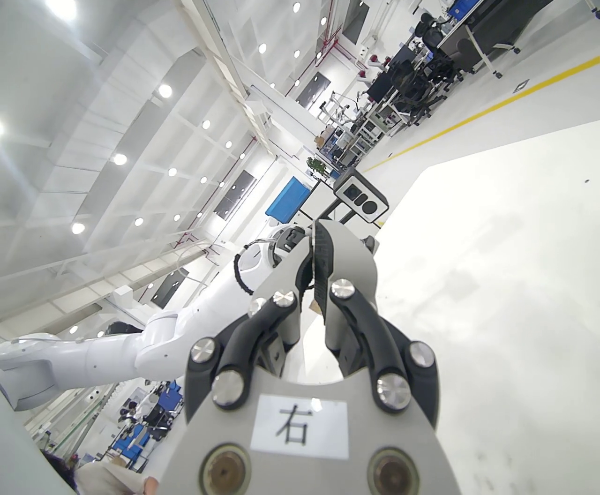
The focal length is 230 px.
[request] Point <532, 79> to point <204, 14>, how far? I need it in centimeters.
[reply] Estimated: 365 centimeters.
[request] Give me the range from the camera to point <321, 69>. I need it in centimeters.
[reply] Maybe 597 centimeters.
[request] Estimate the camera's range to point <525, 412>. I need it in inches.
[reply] Depth: 6 inches.
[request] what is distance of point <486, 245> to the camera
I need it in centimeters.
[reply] About 28 centimeters from the camera.
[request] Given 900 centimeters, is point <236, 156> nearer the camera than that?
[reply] Yes.
